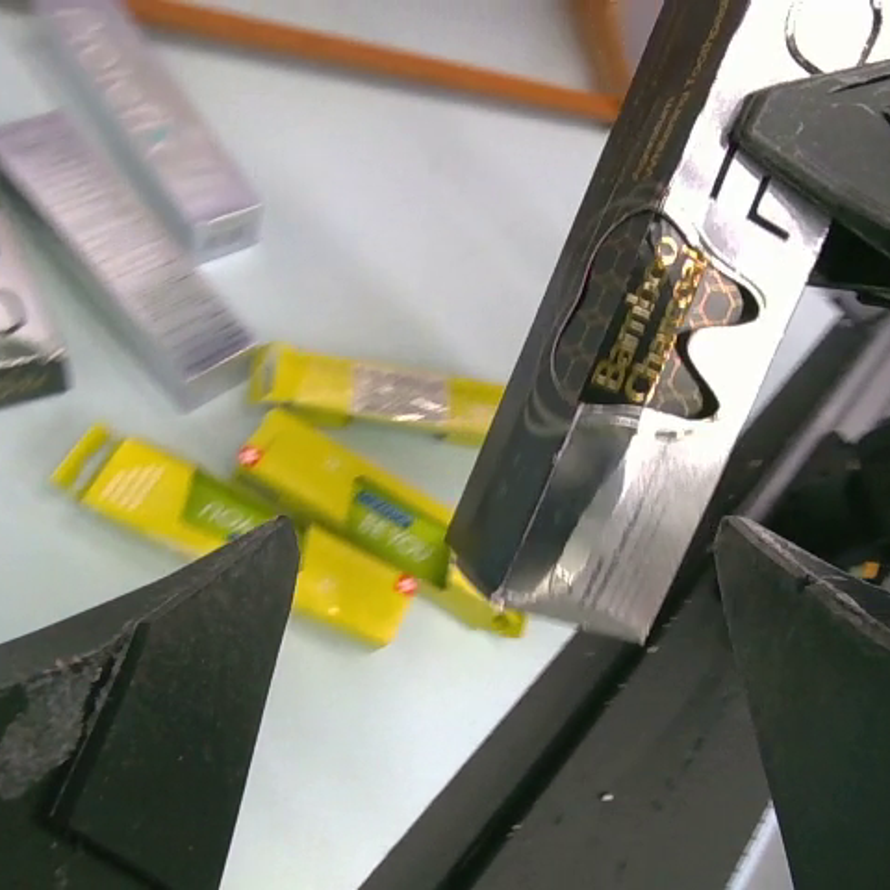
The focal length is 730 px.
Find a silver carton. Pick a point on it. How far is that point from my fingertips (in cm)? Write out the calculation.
Where the fingertips would meet: at (503, 536), depth ≈ 14.9 cm
Silver carton: at (162, 305), depth ≈ 36.5 cm
Ahead = object depth − fingertip depth = 36.5 − 14.9 = 21.6 cm
Right of the fingertips ≈ -17.6 cm
Down from the fingertips ≈ -9.2 cm
Distance = √(ahead² + right² + down²) = √(21.6² + (-17.6)² + (-9.2)²) = 29.3 cm
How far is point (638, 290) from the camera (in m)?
0.171
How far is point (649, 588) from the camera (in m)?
0.192
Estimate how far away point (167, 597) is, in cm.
10.2
